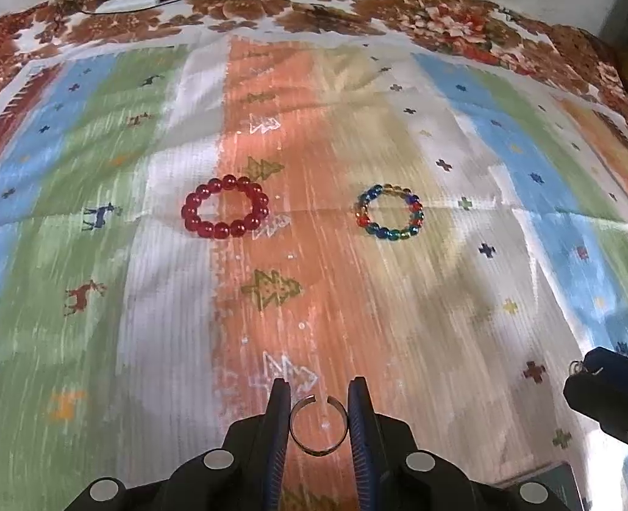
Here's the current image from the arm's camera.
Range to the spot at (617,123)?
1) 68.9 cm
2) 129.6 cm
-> 1
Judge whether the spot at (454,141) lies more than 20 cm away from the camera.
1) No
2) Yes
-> 2
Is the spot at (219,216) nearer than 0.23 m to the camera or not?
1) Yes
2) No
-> 2
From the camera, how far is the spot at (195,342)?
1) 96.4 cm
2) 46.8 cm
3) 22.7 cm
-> 3
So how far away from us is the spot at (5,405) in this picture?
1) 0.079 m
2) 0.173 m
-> 2
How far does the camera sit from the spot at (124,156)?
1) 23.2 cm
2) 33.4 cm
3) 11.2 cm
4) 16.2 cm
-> 2
